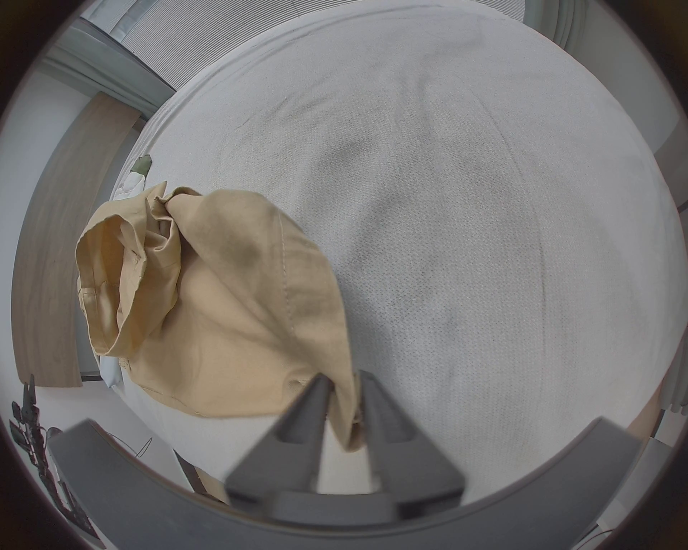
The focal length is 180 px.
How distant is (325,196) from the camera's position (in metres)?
0.12

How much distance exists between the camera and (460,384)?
8.4 cm

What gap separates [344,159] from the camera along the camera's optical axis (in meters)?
0.12

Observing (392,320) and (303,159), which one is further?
(303,159)

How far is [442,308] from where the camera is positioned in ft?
0.30

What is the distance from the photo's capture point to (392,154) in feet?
0.36

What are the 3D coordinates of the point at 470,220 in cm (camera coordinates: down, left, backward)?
(-3.2, -7.3, -9.2)

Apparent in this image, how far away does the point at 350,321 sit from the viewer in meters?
0.10

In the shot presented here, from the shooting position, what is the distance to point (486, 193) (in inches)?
3.54

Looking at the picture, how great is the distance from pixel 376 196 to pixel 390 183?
1.2cm

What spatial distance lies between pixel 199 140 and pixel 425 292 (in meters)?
0.37

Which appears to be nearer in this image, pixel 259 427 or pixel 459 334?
pixel 459 334

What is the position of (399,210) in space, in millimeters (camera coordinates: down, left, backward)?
(-39, -33, -104)

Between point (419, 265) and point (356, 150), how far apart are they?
93 millimetres

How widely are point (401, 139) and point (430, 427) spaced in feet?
0.61

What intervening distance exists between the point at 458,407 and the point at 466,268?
80mm

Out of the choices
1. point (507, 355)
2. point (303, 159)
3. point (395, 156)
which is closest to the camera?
point (507, 355)

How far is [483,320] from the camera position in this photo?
0.280 feet

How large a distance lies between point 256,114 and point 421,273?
10.07 inches

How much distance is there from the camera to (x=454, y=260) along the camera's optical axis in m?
0.09

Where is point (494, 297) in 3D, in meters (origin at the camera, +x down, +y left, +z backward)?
(0.012, -0.084, -0.085)

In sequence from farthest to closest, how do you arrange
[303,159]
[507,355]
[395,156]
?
[303,159], [395,156], [507,355]

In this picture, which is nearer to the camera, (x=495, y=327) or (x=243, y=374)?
(x=495, y=327)
